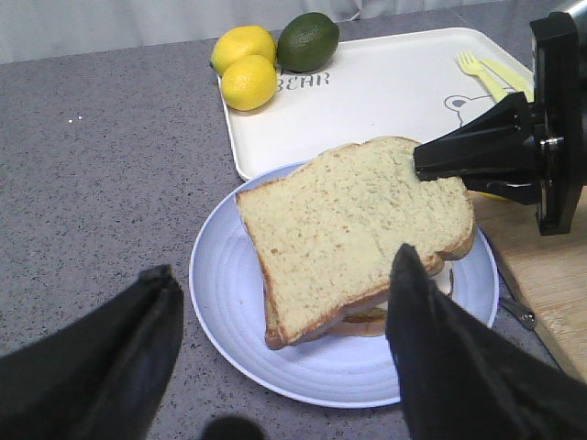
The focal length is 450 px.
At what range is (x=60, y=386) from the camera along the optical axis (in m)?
0.06

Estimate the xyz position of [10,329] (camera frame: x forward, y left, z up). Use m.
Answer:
(0.334, 0.209, -0.096)

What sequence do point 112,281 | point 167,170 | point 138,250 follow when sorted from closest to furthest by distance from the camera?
point 112,281, point 138,250, point 167,170

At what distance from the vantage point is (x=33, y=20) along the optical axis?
2.013 ft

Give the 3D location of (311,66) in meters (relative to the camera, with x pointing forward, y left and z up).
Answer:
(0.577, -0.022, 0.171)

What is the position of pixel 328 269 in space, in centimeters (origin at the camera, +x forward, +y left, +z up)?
(28.3, -2.2, -4.4)

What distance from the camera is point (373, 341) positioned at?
314 millimetres

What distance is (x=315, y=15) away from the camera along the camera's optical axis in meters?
0.57

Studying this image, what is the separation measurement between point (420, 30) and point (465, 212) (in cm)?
49.2

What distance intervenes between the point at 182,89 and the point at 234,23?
0.569 feet

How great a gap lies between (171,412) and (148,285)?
23.3 centimetres

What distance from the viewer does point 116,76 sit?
61.0 centimetres

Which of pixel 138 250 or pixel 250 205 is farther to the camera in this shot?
pixel 138 250

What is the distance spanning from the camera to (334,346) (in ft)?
1.02

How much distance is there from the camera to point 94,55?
2.156 ft

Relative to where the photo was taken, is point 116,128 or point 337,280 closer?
point 337,280

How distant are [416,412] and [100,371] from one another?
0.214ft

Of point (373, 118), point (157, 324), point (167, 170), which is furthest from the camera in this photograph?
point (373, 118)

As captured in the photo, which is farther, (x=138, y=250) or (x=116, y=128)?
(x=116, y=128)

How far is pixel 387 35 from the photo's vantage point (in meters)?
0.68

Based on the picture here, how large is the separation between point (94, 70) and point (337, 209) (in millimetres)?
481

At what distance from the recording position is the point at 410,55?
620 mm

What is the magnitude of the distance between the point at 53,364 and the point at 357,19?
741mm
